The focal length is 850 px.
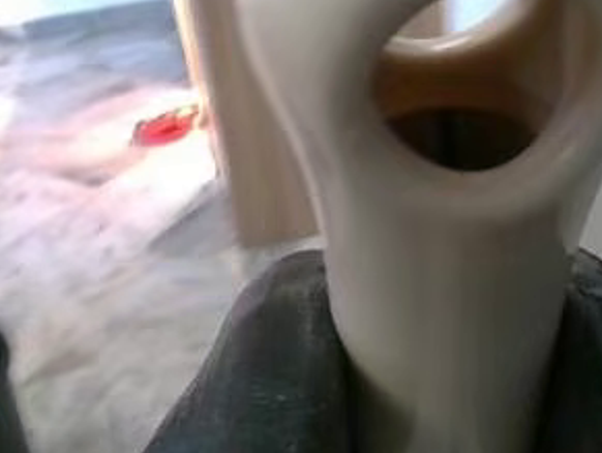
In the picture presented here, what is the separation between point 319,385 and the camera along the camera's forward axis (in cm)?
6.9

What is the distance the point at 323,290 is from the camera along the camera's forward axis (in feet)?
0.270

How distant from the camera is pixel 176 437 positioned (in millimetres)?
67

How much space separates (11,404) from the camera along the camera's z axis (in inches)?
38.12

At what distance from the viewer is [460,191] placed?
6.0 cm

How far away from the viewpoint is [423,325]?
0.221ft

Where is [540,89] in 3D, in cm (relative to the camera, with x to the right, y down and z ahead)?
(1.9, -1.1, 6.5)

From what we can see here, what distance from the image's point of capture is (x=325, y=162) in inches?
2.50

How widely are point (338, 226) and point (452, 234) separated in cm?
1.0

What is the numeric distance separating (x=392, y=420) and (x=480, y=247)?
23 millimetres

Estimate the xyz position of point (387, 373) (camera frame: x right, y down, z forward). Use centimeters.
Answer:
(0.8, 1.3, 7.3)

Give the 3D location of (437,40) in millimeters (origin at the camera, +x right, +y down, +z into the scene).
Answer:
(11, -15, 69)

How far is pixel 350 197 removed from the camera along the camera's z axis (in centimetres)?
6.4

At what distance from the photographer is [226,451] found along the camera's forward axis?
6.1 centimetres
